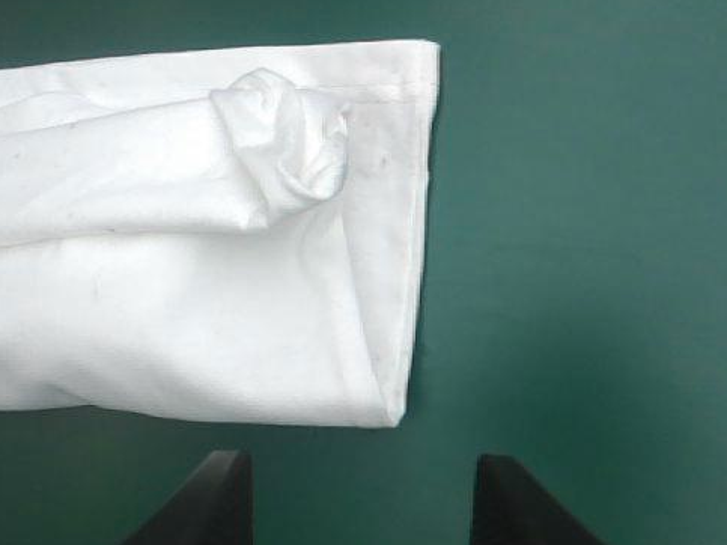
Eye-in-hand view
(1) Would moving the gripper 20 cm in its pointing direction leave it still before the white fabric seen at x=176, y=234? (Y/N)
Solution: N.
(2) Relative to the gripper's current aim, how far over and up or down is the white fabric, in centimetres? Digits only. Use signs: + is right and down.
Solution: -6.4, -0.7
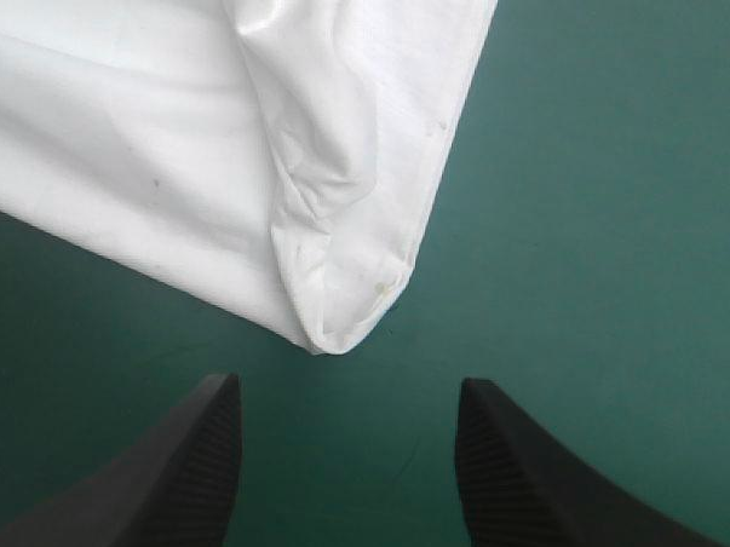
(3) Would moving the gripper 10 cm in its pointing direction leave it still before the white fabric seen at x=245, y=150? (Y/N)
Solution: Y.
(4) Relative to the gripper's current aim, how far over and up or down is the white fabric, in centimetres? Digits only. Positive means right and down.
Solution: -4.3, -2.8
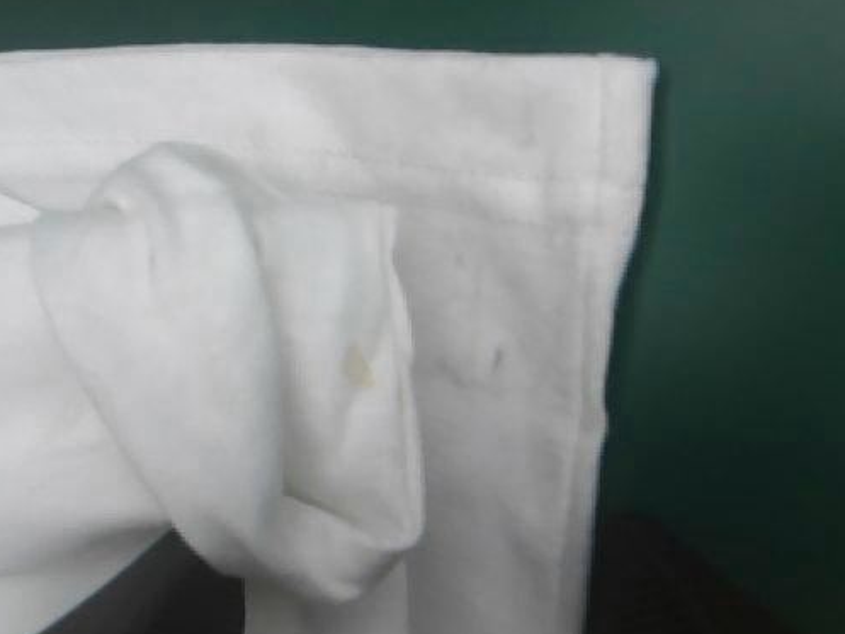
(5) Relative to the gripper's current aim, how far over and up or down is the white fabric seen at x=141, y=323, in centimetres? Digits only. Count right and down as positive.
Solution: -3.7, -3.8
